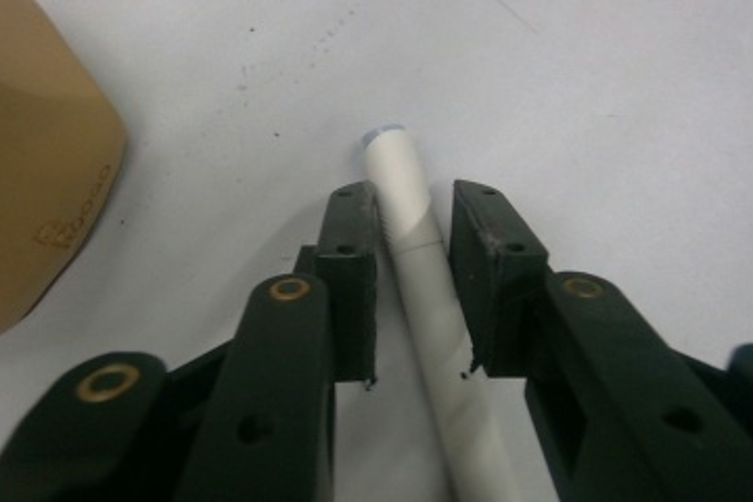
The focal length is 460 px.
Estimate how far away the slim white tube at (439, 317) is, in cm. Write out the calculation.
Real span ~ 1.1 cm
Edges: (407, 327), (459, 311)
Span in pixels = sqrt((459 - 407)**2 + (327 - 311)**2) = 54 px
Depth = focal length * real span / span in pixels = 460 * 1.1 / 54 = 9.4 cm
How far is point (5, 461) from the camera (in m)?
0.05
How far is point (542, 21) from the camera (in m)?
0.12
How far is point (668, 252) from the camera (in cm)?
11.0
